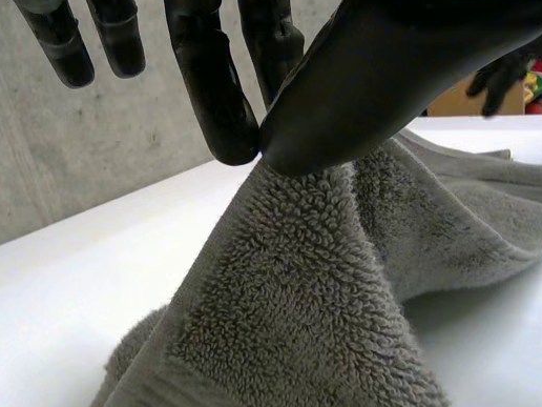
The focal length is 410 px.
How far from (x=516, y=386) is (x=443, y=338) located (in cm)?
4.5

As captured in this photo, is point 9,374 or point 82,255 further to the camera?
point 82,255

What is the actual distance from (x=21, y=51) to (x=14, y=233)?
0.870 feet

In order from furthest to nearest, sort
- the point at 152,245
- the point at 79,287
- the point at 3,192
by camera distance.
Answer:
the point at 3,192, the point at 152,245, the point at 79,287

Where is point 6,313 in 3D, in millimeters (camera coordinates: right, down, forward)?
(-248, 104, 375)

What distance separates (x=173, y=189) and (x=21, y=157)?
0.228 metres

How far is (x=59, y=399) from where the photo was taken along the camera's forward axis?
0.850 ft

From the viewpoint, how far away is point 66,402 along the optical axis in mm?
255

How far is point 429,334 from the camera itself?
0.810ft

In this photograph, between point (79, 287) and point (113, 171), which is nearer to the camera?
point (79, 287)

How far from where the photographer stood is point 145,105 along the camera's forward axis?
2.323 feet

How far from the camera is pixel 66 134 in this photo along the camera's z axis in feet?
2.042

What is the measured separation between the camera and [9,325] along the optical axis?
0.354 metres

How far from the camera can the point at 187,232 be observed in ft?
1.574

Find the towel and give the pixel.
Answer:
(313, 296)

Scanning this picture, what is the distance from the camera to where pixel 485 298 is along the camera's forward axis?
0.883 ft

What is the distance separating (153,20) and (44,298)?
51.3cm

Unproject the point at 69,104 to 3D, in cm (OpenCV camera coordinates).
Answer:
(-31.3, -15.4, 62.0)
